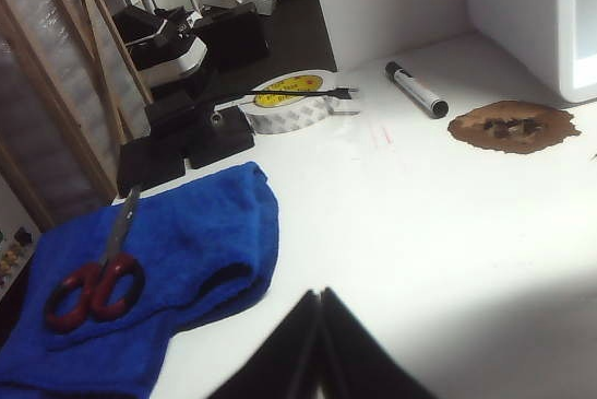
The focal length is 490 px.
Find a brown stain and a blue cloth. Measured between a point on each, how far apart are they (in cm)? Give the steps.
Brown stain: at (510, 126), depth ≈ 42.6 cm
Blue cloth: at (202, 237), depth ≈ 36.2 cm
Difference in the image plane ≈ 26.5 cm
Depth difference = 42.6 - 36.2 = 6.4 cm
Straight-line distance = sqrt(difference in the image plane^2 + depth difference^2) = sqrt(26.5^2 + 6.4^2) = 27.3 cm
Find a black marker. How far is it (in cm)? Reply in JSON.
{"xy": [398, 75], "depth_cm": 55.9}
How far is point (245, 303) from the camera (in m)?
0.334
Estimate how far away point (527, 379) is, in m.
0.242
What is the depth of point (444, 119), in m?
0.469
